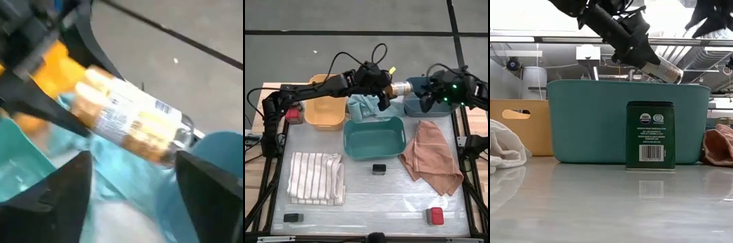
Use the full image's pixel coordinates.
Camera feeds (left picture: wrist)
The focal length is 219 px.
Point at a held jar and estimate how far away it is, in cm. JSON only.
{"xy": [131, 121], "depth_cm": 19.4}
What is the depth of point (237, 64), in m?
1.760
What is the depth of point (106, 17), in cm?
232.8
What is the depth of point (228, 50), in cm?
185.1
